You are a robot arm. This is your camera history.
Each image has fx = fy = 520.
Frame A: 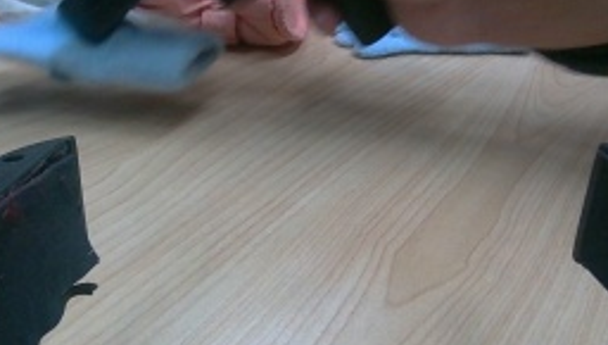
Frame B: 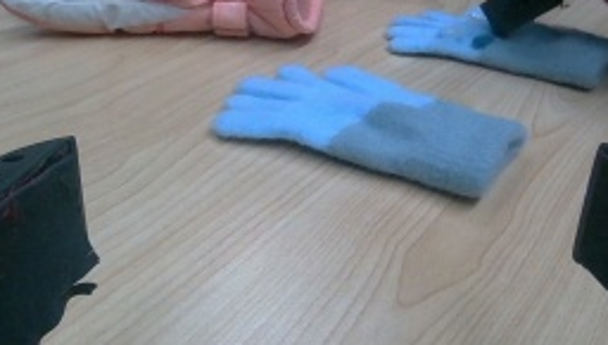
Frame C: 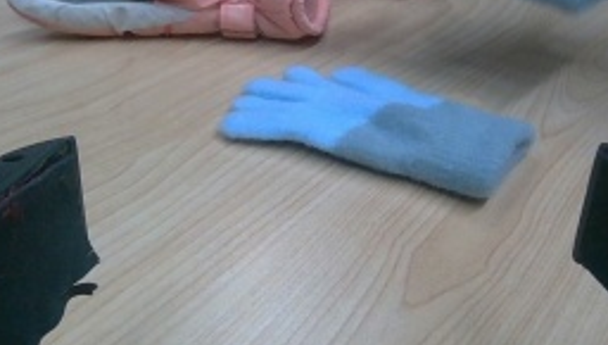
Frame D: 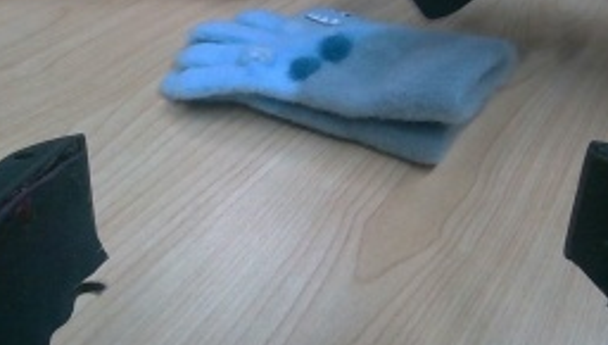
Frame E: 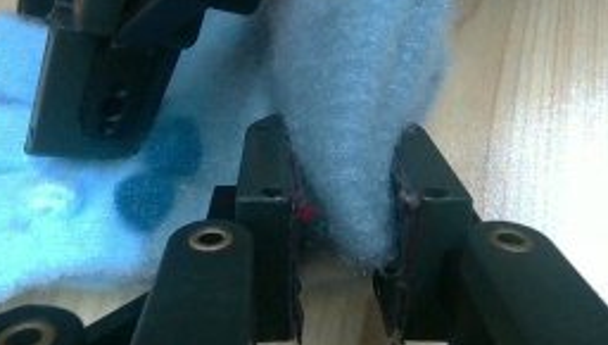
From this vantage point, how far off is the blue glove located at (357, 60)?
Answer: Estimated at 8.8 cm.
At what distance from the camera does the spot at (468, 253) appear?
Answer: Around 7.1 cm.
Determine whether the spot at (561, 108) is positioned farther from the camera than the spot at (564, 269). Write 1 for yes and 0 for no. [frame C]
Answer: 1
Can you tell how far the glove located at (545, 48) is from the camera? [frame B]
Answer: About 30.0 cm.
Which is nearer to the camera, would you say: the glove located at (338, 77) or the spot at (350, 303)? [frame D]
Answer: The spot at (350, 303) is nearer.
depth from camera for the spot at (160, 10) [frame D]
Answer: Roughly 28.3 cm from the viewpoint.
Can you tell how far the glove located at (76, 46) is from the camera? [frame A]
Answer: 23.5 cm.
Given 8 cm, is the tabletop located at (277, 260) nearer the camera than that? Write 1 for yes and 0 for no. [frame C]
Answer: 0
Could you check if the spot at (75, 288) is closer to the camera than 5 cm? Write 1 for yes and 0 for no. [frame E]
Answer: 0
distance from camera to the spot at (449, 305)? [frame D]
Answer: It's roughly 15.5 cm from the lens.
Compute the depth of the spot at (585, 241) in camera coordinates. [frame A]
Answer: Approximately 9.3 cm.
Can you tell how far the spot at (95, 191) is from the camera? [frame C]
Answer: Maybe 20.8 cm.
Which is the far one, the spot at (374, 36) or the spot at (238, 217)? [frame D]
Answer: The spot at (374, 36) is more distant.
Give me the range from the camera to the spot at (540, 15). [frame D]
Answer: Maybe 29.5 cm.
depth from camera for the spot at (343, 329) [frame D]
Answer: Close to 14.8 cm.
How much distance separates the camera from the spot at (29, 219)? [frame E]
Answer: 9.5 cm, roughly.
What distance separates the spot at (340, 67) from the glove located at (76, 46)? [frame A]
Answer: Best guess: 15.3 cm.
